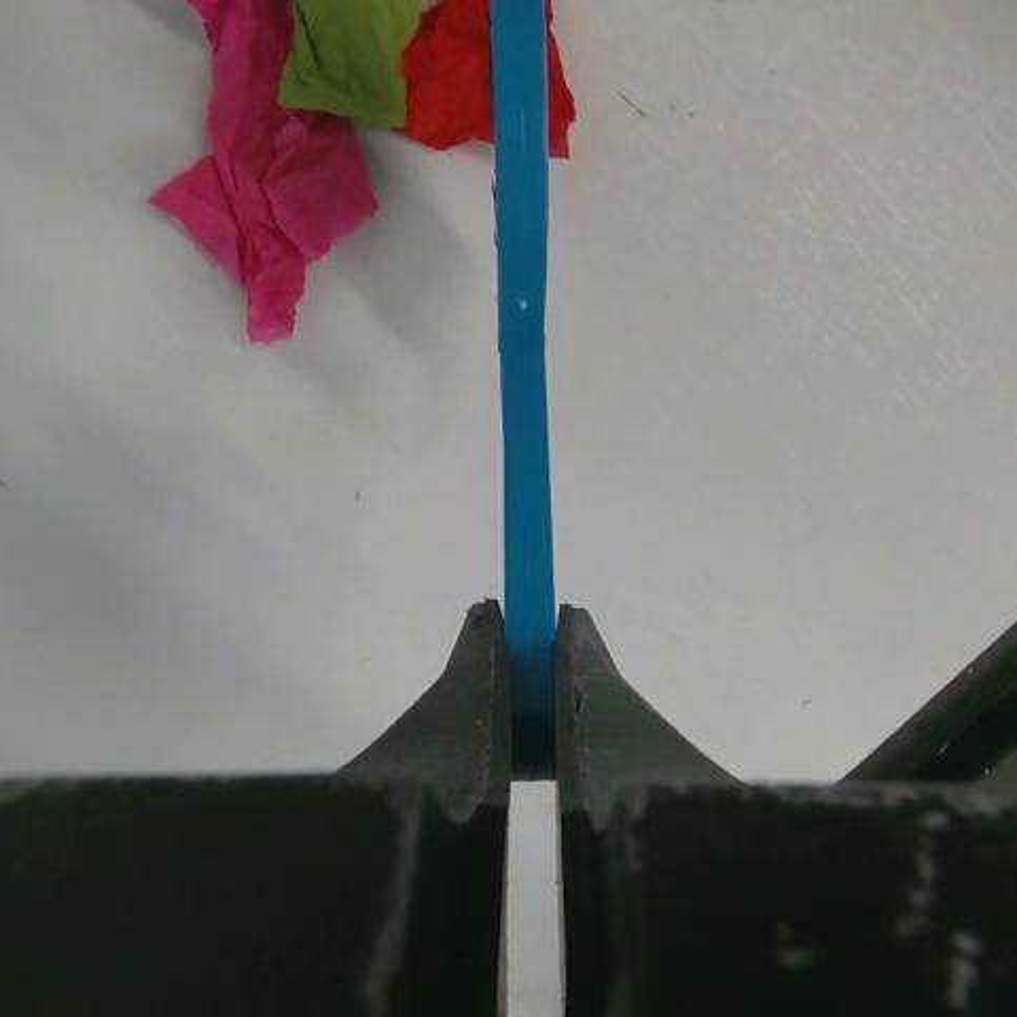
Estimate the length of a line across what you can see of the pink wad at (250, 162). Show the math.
True span ~ 5.8 cm
Edge pixels: (160, 208), (338, 119)
Apparent span = sqrt((338 - 160)**2 + (208 - 119)**2) = 199 px
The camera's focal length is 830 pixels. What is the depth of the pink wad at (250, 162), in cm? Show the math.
Depth = focal length * true span / apparent span = 830 * 5.8 / 199 = 24.2 cm
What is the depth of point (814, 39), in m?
0.26
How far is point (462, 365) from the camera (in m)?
0.27
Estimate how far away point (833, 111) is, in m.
0.26
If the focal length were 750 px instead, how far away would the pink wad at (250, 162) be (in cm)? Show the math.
Depth = focal length * true span / apparent span = 750 * 5.8 / 199 = 21.9 cm
